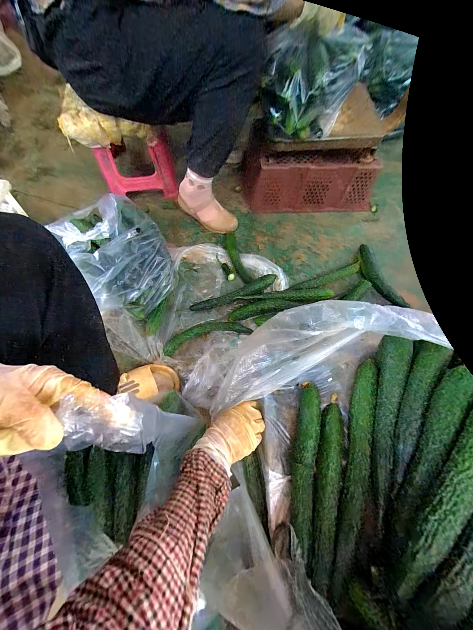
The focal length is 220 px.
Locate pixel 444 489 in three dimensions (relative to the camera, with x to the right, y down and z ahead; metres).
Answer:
(0.258, 0.217, 0.274)

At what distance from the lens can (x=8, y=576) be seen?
28.9 cm

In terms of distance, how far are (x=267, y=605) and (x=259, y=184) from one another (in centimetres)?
99.0

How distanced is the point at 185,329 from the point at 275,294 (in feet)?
0.938

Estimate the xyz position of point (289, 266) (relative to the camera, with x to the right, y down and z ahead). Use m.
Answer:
(0.178, -0.163, 0.739)

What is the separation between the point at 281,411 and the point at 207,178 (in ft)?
2.220

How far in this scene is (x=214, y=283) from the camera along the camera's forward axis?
0.709 m

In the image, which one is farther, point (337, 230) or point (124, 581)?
point (337, 230)

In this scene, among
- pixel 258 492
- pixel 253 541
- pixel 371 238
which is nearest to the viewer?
pixel 253 541

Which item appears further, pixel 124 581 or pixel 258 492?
pixel 258 492

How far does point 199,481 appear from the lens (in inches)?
11.41

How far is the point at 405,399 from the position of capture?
0.360 m

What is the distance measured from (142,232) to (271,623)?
73.8 cm

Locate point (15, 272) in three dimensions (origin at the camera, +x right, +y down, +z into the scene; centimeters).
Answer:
(-26.9, -5.2, 26.8)

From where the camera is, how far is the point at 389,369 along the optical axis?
382 mm

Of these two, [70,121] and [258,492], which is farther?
[70,121]

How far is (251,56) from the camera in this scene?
555mm

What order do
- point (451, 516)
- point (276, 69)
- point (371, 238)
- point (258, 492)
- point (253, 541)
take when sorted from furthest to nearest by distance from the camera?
1. point (371, 238)
2. point (276, 69)
3. point (258, 492)
4. point (253, 541)
5. point (451, 516)

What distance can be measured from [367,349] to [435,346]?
0.112 m

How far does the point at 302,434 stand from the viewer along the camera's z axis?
0.398m

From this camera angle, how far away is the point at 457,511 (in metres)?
0.261

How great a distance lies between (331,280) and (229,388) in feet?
1.618

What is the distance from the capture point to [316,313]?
43.4cm
